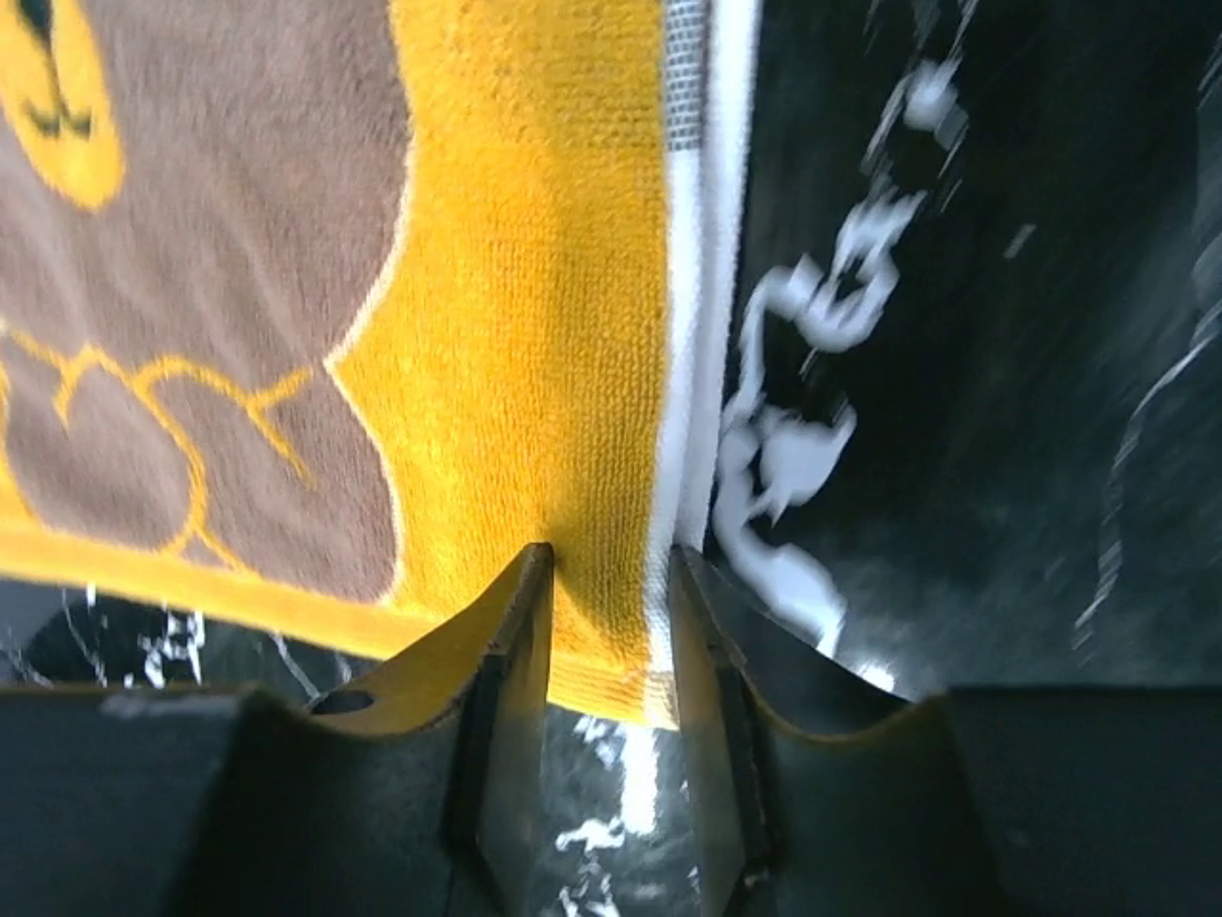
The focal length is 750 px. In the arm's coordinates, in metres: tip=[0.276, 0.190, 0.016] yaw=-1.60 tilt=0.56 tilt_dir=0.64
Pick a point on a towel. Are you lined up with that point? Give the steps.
Towel: at (358, 323)
Going straight down, the gripper lands at: (609, 564)
Offset right in the image ≈ -0.048 m
Offset up in the image ≈ 0.046 m
Image right, in the arm's axes = (cos(yaw), sin(yaw)) = (cos(-1.60), sin(-1.60)) = (-0.029, -1.000)
Image up, in the arm's axes = (-sin(yaw), cos(yaw)) = (1.000, -0.029)
Move = offset right × image right + offset up × image up = -0.048 × (-0.029, -1.000) + 0.046 × (1.000, -0.029) = (0.047, 0.047) m
Goal = tip + move = (0.276, 0.190) + (0.047, 0.047) = (0.323, 0.237) m
Length of the move = √(0.047² + 0.047²) = 0.066 m
Lined up (within 0.02 m)? 0.066 ≥ 0.02, so no
